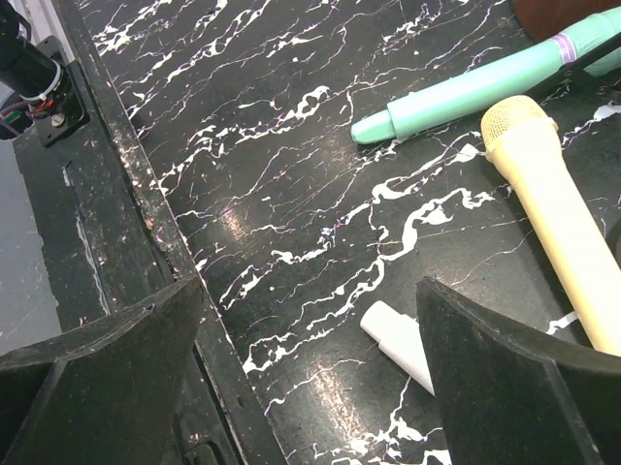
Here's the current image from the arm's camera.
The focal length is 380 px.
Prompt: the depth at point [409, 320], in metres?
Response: 0.269 m

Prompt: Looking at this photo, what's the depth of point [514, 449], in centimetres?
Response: 7.7 cm

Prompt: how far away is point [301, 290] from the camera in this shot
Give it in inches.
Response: 12.6 in

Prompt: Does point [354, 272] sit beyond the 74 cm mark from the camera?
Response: no

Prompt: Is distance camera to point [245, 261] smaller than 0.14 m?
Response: no

